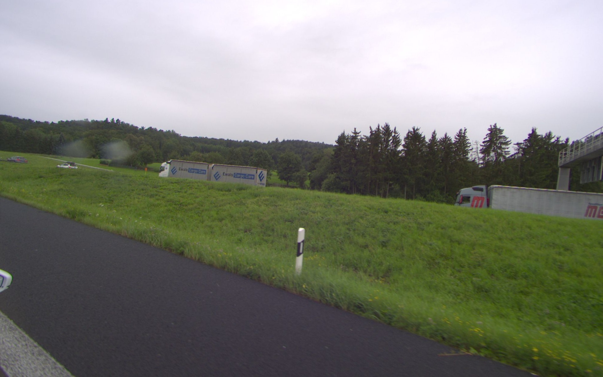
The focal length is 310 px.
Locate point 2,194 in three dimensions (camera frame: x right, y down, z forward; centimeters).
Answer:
(-1177, -8, 1216)

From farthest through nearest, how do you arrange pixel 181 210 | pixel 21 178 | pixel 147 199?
pixel 21 178 > pixel 147 199 > pixel 181 210

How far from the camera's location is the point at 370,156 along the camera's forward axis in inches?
2399

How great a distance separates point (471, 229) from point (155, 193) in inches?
556

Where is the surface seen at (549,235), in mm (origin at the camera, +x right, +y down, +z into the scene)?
(7448, 1133, 9378)

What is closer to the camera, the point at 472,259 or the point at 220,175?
the point at 472,259

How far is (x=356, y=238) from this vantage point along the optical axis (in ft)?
31.0

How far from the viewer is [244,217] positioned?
1182 centimetres

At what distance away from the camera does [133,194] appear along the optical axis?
622 inches

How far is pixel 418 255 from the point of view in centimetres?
845

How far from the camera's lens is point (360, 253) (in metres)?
8.66

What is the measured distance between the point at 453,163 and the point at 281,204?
206ft

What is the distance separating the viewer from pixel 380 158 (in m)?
64.9

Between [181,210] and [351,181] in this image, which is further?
[351,181]

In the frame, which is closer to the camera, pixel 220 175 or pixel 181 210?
pixel 181 210

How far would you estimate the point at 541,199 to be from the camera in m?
26.5

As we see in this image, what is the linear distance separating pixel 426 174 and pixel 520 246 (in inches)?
2415

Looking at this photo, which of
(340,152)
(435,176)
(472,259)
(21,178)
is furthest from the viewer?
(340,152)

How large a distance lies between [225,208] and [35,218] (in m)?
6.10

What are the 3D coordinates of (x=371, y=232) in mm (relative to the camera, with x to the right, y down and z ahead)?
(2198, 1079, 9937)

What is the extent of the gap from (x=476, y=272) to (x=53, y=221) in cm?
1075

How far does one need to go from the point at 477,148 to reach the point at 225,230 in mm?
68936

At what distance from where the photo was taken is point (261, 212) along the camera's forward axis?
12.4 meters
